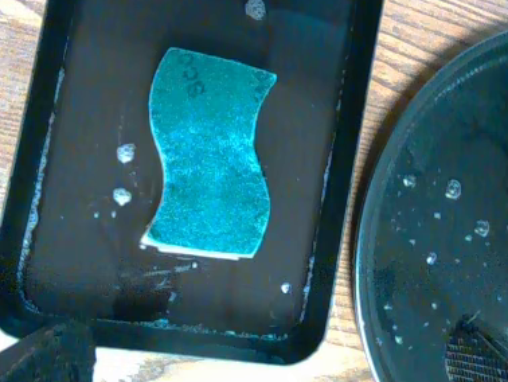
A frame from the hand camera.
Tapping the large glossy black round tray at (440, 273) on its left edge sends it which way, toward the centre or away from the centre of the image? away from the centre
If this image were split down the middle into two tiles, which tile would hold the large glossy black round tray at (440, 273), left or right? right
